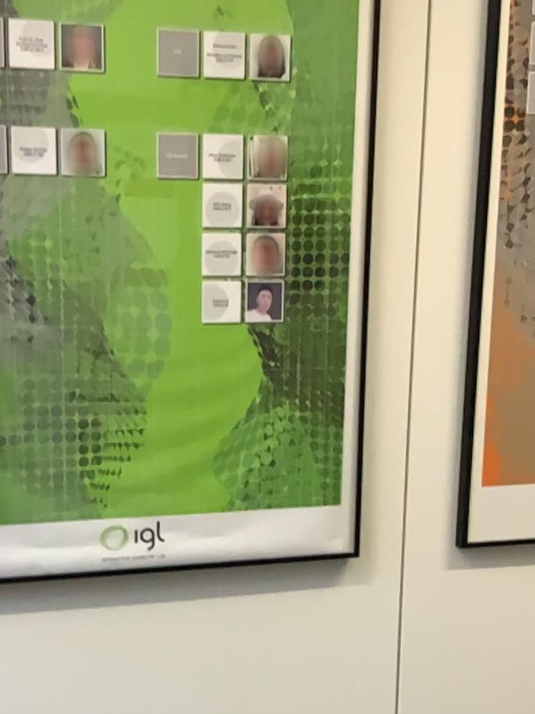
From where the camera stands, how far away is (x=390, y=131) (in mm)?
2428

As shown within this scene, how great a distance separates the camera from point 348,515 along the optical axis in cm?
246

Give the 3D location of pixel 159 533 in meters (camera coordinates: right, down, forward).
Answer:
(-0.20, 0.33, 2.32)

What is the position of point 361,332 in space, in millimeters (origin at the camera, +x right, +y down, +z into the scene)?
(176, -45, 2418)

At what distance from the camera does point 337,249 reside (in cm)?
238

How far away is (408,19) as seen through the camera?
94.8 inches

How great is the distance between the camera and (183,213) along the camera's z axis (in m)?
2.27

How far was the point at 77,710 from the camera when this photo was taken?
7.63 feet

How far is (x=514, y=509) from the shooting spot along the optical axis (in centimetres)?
259

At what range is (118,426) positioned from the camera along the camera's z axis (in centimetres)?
227

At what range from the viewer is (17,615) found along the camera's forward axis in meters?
2.26

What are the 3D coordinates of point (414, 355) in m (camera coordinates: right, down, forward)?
(0.28, 0.00, 2.49)
